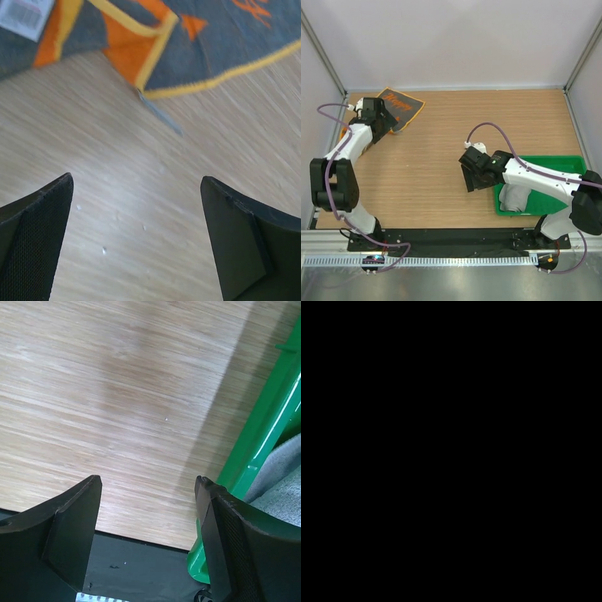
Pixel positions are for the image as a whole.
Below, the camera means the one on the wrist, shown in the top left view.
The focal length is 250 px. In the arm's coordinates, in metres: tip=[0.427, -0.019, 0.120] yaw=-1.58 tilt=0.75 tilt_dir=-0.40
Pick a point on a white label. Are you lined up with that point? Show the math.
White label: at (25, 14)
Spot straight below the gripper: (104, 150)
Offset right in the image ≈ -0.062 m
Offset up in the image ≈ 0.109 m
Image right, in the arm's axes = (cos(yaw), sin(yaw)) = (cos(-1.58), sin(-1.58)) = (-0.009, -1.000)
Image up, in the arm's axes = (-sin(yaw), cos(yaw)) = (1.000, -0.009)
Move = offset right × image right + offset up × image up = -0.062 × (-0.009, -1.000) + 0.109 × (1.000, -0.009) = (0.110, 0.061) m
Target = tip + move = (0.427, -0.019) + (0.110, 0.061) = (0.537, 0.042) m
Distance to move = √(0.110² + 0.061²) = 0.126 m
Lined up (within 0.02 m)? 0.126 ≥ 0.02, so no
